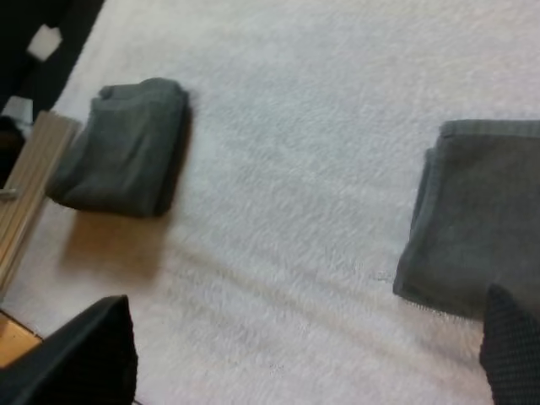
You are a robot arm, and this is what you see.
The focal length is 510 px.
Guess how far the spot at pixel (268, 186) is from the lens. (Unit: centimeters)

52.0 centimeters.

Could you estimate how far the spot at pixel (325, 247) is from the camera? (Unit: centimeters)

47.0 centimeters.

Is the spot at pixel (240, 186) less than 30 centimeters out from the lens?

No.

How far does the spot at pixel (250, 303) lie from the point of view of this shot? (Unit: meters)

0.489 meters.

